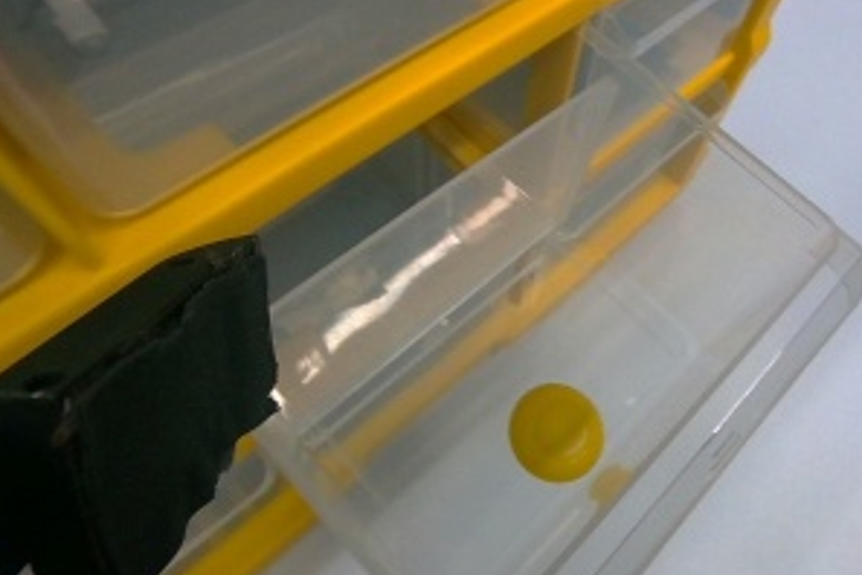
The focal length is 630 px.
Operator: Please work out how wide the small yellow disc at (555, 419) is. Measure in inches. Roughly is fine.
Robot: Probably around 1 in.
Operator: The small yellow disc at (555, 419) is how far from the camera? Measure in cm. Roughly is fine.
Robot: Roughly 19 cm.
